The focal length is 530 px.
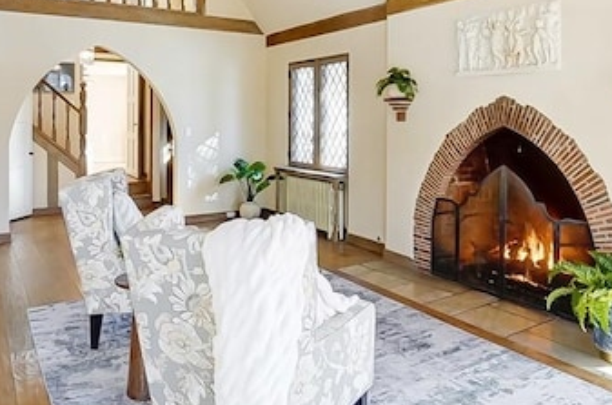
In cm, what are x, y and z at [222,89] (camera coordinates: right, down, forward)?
(-121, -166, 759)

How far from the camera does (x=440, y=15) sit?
475 cm

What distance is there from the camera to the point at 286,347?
1.90m

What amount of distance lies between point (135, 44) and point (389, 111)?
3560mm

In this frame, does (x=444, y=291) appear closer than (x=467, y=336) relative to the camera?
No

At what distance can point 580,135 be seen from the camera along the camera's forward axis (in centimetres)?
375

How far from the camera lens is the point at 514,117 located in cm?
417

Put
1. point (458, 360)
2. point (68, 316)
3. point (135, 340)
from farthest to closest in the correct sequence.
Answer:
point (68, 316) → point (458, 360) → point (135, 340)

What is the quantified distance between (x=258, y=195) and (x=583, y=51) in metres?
5.27

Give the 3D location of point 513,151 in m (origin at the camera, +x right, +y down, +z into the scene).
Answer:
(1.74, -0.44, 4.39)

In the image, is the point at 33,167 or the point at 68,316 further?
the point at 33,167

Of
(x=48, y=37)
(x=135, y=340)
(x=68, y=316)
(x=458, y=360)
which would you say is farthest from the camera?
(x=48, y=37)

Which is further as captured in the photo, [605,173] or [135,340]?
[605,173]

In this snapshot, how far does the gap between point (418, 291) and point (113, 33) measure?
4.93 metres

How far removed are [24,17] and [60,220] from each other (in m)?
3.03

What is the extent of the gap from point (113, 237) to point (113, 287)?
31 cm

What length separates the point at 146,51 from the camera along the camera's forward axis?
22.6 ft

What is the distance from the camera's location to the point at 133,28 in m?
6.77

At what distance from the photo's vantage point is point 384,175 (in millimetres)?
5861

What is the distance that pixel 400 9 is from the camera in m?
5.18

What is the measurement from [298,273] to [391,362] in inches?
69.0

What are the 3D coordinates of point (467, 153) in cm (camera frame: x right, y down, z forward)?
(144, -45, 469)

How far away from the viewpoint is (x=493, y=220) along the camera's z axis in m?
4.64
